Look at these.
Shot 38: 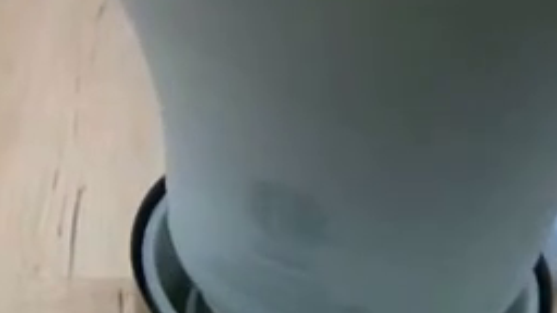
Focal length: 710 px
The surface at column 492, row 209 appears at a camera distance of 57 mm.
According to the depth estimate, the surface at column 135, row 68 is 265 mm from the camera.
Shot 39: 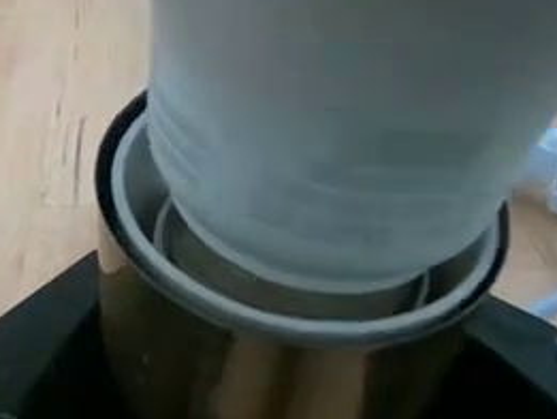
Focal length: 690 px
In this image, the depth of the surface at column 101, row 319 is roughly 81 mm.
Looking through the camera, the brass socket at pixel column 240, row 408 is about 73 mm away.
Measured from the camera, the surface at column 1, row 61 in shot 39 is 217 mm away.
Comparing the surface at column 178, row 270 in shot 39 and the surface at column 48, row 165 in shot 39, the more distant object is the surface at column 48, row 165 in shot 39.
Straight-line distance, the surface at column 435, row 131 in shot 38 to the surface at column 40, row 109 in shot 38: 206 mm.
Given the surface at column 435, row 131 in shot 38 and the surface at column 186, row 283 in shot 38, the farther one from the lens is the surface at column 186, row 283 in shot 38.
